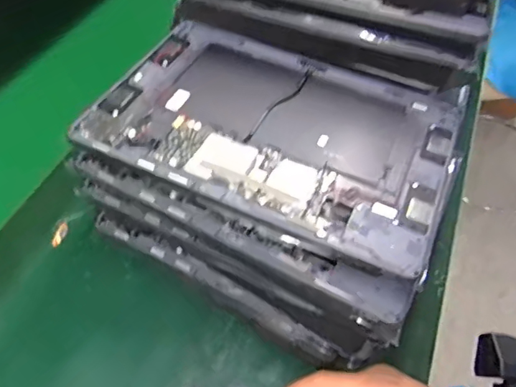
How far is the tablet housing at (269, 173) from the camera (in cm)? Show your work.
Edge pixels: (77, 119), (444, 206)
Actual size ≈ 28.7 cm
Apparent size = √((444 − 77)² + (206 − 119)²) = 377 px
Focal length ≈ 500 px
Depth = focal length × actual size / apparent size = 500 × 28.7 / 377 = 38.1 cm
